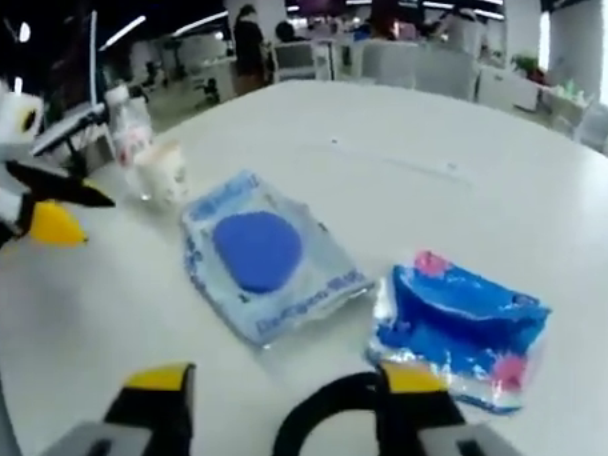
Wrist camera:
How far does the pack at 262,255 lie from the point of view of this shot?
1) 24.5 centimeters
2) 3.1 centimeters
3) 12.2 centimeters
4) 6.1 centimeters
1
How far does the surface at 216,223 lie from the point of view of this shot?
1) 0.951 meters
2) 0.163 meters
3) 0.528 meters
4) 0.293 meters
4
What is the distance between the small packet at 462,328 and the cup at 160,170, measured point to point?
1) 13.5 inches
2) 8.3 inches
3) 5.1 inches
1
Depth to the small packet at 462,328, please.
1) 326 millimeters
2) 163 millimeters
2
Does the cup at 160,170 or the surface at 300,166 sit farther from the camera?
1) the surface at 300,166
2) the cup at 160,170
1
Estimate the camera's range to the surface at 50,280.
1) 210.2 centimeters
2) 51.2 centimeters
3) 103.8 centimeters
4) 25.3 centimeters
4
